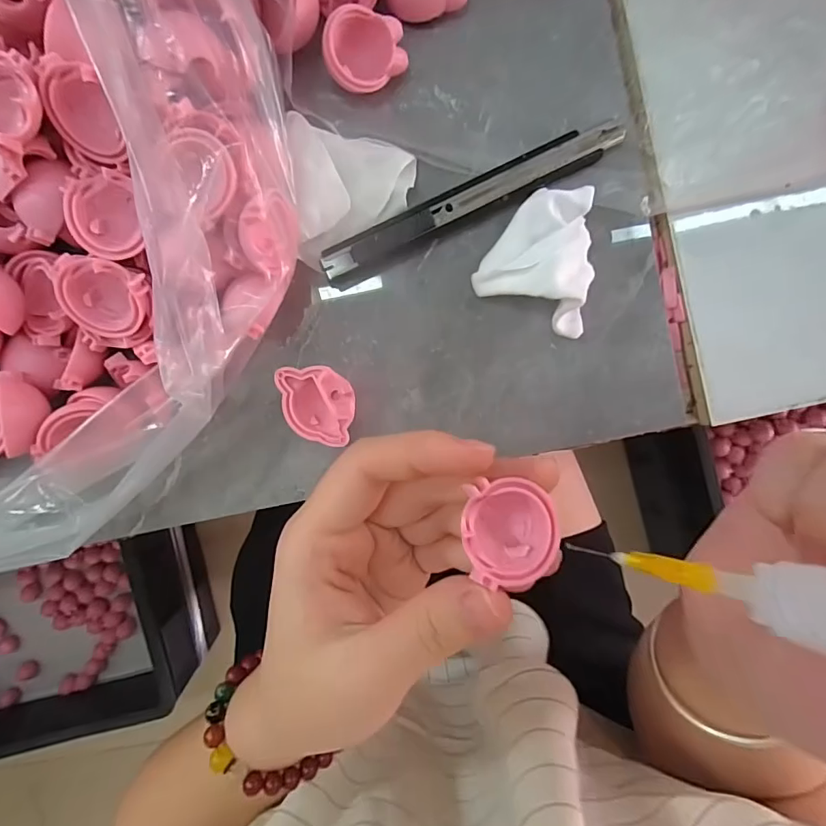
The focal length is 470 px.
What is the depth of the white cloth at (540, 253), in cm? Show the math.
Edge pixels: (563, 189), (563, 337)
Physical size parallel to the image plane ≈ 5.9 cm
Apparent size = 337 - 189 = 148 px
Depth = focal length × physical size / apparent size = 470 × 5.9 / 148 = 18.7 cm
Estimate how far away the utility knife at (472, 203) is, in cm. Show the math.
Edge pixels: (326, 274), (622, 124)
Physical size parallel to the image plane ≈ 13.6 cm
Apparent size = √((622 - 326)² + (274 - 124)²) = 332 px
Depth = focal length × physical size / apparent size = 470 × 13.6 / 332 = 19.3 cm
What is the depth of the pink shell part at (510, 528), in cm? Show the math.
Edge pixels: (510, 476), (510, 593)
Physical size parallel to the image plane ≈ 3.5 cm
Apparent size = 593 - 476 = 117 px
Depth = focal length × physical size / apparent size = 470 × 3.5 / 117 = 14.1 cm
